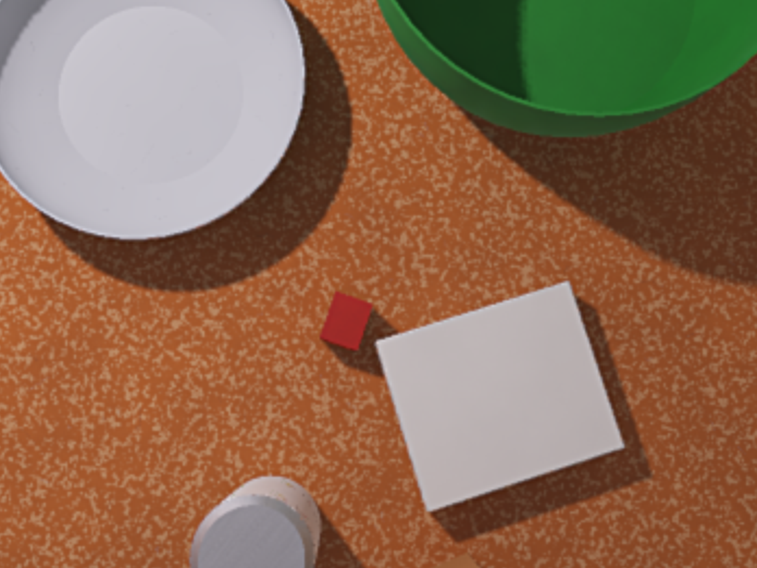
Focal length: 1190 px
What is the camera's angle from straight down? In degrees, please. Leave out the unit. 6
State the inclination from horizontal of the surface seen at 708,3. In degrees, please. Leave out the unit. 69
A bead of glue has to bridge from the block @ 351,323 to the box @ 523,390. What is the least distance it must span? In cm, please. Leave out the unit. 0.8
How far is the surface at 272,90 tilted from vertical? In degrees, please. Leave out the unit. 57
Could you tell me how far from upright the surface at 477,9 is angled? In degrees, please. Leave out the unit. 90
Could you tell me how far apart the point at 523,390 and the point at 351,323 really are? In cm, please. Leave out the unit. 9.8
